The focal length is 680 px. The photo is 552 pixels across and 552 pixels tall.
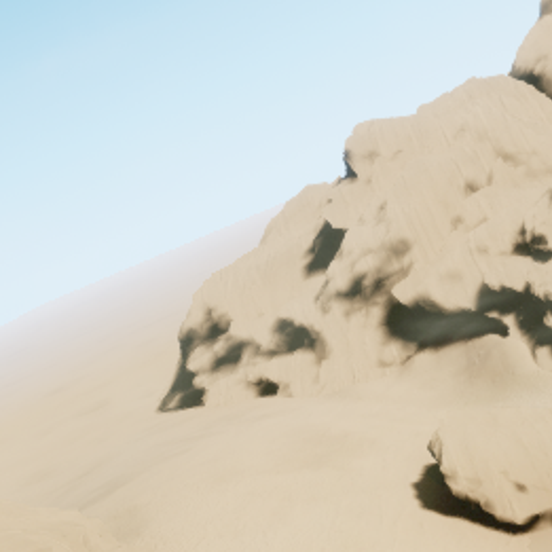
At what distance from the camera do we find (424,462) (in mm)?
51388

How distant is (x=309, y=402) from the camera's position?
78107 mm

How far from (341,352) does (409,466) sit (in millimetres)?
31504

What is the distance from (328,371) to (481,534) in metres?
40.1

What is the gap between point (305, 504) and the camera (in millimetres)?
47395

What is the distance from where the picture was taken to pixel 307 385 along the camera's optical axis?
274ft

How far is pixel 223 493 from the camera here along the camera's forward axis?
2024 inches

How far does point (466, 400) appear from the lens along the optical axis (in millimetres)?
63047

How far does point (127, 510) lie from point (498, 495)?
27800 millimetres

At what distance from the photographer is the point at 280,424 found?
67.9 metres

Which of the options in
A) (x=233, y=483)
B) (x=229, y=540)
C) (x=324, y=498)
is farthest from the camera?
(x=233, y=483)

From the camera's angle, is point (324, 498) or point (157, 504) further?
point (157, 504)

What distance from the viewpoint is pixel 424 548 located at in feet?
134

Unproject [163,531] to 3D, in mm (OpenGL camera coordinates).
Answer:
(-7799, -16321, -48147)

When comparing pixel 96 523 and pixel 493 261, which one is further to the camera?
pixel 493 261

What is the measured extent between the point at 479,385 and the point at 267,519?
2619cm

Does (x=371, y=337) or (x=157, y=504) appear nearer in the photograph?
(x=157, y=504)

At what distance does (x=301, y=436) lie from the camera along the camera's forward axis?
61.1 meters

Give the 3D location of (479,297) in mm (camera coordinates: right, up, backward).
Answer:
(19501, -1314, -71080)

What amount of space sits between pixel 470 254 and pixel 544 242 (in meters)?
8.02

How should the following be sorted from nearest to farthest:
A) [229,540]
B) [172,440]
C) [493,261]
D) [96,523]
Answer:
[96,523] < [229,540] < [493,261] < [172,440]

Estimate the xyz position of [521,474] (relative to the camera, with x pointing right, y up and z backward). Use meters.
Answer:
(13.03, -10.27, -41.63)

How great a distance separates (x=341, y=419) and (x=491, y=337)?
651 inches
